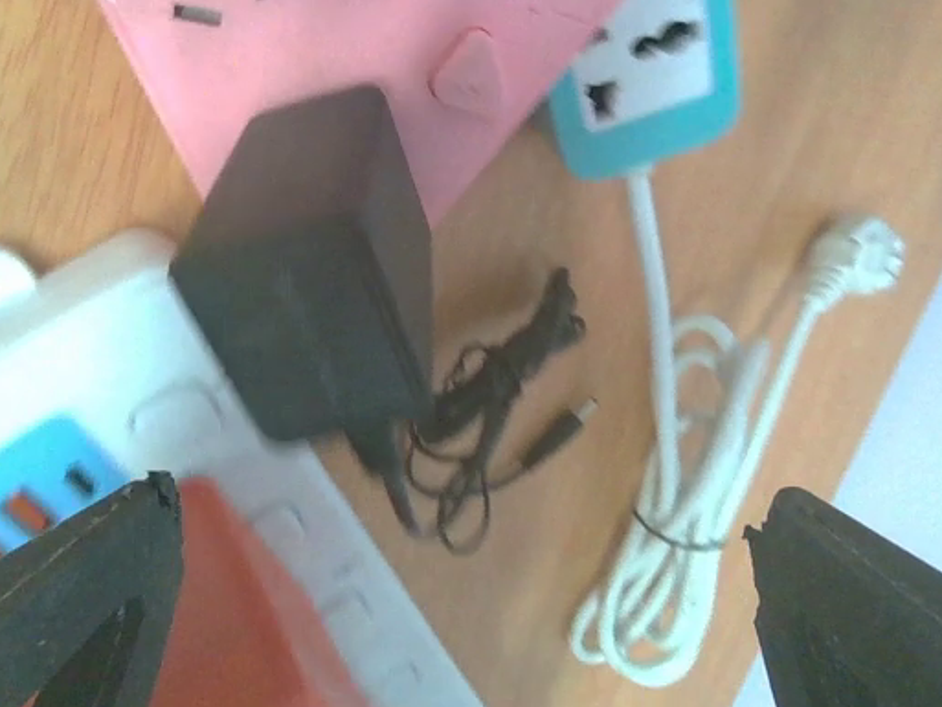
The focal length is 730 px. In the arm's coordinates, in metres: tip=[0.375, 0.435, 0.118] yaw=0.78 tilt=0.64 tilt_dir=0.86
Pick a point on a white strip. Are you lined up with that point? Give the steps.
White strip: at (46, 364)
Going straight down, the gripper lands at: (386, 444)
Gap right in the image ≈ -0.039 m
Gap up in the image ≈ 0.002 m
Image right, in the arm's axes = (cos(yaw), sin(yaw)) = (cos(0.78), sin(0.78)) = (0.711, 0.703)
Image up, in the arm's axes = (-sin(yaw), cos(yaw)) = (-0.703, 0.711)
Move = gap right × image right + gap up × image up = -0.039 × (0.711, 0.703) + 0.002 × (-0.703, 0.711) = (-0.029, -0.026) m
Goal = tip + move = (0.375, 0.435) + (-0.029, -0.026) = (0.346, 0.409) m
Distance to move = √((-0.029)² + (-0.026)²) = 0.039 m
Lined up (within 0.02 m)? 0.039 ≥ 0.02, so no
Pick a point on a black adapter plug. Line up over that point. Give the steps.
Black adapter plug: at (313, 263)
Going straight down, the gripper lands at: (386, 444)
Gap right in the image ≈ -0.011 m
Gap up in the image ≈ 0.033 m
Image right, in the arm's axes = (cos(yaw), sin(yaw)) = (cos(0.78), sin(0.78)) = (0.711, 0.703)
Image up, in the arm's axes = (-sin(yaw), cos(yaw)) = (-0.703, 0.711)
Move = gap right × image right + gap up × image up = -0.011 × (0.711, 0.703) + 0.033 × (-0.703, 0.711) = (-0.031, 0.016) m
Goal = tip + move = (0.375, 0.435) + (-0.031, 0.016) = (0.344, 0.451) m
Distance to move = √((-0.031)² + 0.016²) = 0.035 m
Lined up to begin with (within 0.02 m)? 0.035 ≥ 0.02, so no
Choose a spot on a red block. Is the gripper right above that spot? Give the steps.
Red block: at (248, 621)
Going straight down, the gripper lands at: (386, 444)
Gap right in the image ≈ -0.022 m
Gap up in the image ≈ -0.031 m
Image right, in the arm's axes = (cos(yaw), sin(yaw)) = (cos(0.78), sin(0.78)) = (0.711, 0.703)
Image up, in the arm's axes = (-sin(yaw), cos(yaw)) = (-0.703, 0.711)
Move = gap right × image right + gap up × image up = -0.022 × (0.711, 0.703) + (-0.031) × (-0.703, 0.711) = (0.006, -0.038) m
Goal = tip + move = (0.375, 0.435) + (0.006, -0.038) = (0.381, 0.397) m
Distance to move = √(0.006² + (-0.038)²) = 0.038 m
Lined up (within 0.02 m)? 0.038 ≥ 0.02, so no
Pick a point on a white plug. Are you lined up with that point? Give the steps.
White plug: at (854, 254)
Going straight down, the gripper lands at: (386, 444)
Gap right in the image ≈ 0.248 m
Gap up in the image ≈ -0.045 m (as if seen from straight overhead; perspective puts the point's pixel above the landing spot)
Image right, in the arm's axes = (cos(yaw), sin(yaw)) = (cos(0.78), sin(0.78)) = (0.711, 0.703)
Image up, in the arm's axes = (-sin(yaw), cos(yaw)) = (-0.703, 0.711)
Move = gap right × image right + gap up × image up = 0.248 × (0.711, 0.703) + (-0.045) × (-0.703, 0.711) = (0.208, 0.142) m
Goal = tip + move = (0.375, 0.435) + (0.208, 0.142) = (0.583, 0.577) m
Distance to move = √(0.208² + 0.142²) = 0.252 m
Lined up (within 0.02 m)? 0.252 ≥ 0.02, so no
